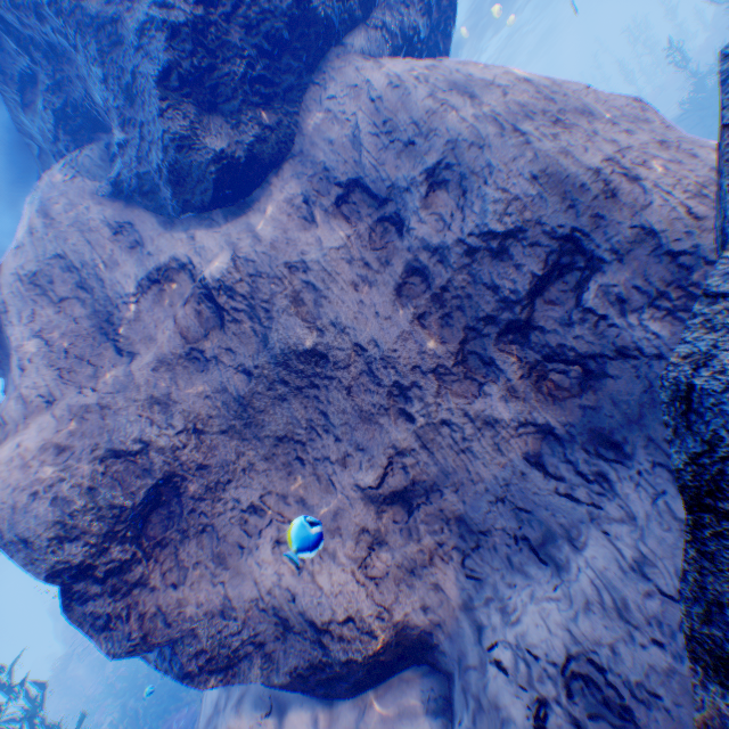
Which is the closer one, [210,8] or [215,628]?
[215,628]

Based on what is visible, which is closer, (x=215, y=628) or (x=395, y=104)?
(x=215, y=628)

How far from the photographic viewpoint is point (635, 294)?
3.61 meters

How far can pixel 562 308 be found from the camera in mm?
4008

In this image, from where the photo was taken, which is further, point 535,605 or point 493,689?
point 535,605

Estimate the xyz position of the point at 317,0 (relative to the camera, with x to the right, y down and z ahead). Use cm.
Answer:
(-64, -495, 496)

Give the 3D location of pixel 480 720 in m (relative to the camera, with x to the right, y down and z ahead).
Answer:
(1.00, 3.08, 3.16)

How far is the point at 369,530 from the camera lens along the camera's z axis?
4254mm

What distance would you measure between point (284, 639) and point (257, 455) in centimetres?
201

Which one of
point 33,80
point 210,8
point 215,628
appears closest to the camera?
point 215,628

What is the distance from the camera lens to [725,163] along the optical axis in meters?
1.94

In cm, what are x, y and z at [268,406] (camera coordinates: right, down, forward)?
(-125, 54, 472)

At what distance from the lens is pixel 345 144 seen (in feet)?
16.7

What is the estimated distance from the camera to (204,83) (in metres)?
4.70

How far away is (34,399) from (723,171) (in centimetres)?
662

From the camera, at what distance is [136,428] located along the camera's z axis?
168 inches

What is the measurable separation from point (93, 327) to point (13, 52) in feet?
15.8

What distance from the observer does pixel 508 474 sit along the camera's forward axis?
4059mm

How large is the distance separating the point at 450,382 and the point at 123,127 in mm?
5892

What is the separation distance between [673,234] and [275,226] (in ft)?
15.1

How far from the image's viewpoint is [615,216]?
11.9 feet

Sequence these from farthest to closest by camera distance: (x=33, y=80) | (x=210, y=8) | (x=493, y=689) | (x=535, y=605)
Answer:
(x=33, y=80)
(x=210, y=8)
(x=535, y=605)
(x=493, y=689)

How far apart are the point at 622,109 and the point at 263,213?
16.0 feet
